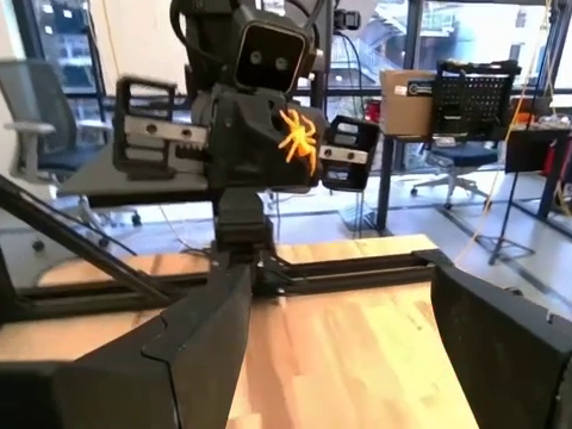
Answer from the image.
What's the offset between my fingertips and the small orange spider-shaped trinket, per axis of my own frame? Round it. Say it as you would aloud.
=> two centimetres to the left, then two centimetres up, then twelve centimetres forward
